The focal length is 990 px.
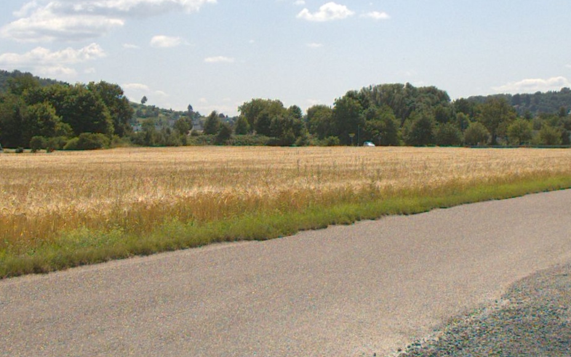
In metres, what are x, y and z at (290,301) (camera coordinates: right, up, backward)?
(0.05, -1.07, -9.13)

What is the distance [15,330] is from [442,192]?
2020cm

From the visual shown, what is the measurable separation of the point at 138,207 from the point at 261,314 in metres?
6.79

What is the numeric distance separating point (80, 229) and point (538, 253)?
595cm

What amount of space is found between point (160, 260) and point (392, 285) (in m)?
3.16

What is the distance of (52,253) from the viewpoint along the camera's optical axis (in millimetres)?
10951

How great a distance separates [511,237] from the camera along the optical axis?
14.9 m

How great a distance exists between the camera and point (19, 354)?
21.7ft

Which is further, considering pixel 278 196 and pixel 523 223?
pixel 278 196

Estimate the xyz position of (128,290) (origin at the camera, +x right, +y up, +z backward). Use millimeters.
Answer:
(-1496, -1022, -9502)

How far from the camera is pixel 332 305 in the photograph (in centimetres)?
886

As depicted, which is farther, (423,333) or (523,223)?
(523,223)

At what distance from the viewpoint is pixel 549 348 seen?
7.25 metres

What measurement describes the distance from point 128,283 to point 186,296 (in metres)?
1.00

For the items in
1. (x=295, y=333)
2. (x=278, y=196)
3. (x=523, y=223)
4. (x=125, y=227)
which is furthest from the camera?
(x=278, y=196)

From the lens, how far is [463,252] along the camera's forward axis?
13020 mm

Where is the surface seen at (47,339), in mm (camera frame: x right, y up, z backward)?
(-1716, -1108, -7168)

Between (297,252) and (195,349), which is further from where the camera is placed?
(297,252)

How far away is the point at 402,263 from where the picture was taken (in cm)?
1180

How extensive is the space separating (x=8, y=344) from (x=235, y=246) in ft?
21.9

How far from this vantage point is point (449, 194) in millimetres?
23390

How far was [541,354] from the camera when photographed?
7051 mm

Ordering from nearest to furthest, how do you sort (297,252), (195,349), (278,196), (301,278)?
(195,349)
(301,278)
(297,252)
(278,196)
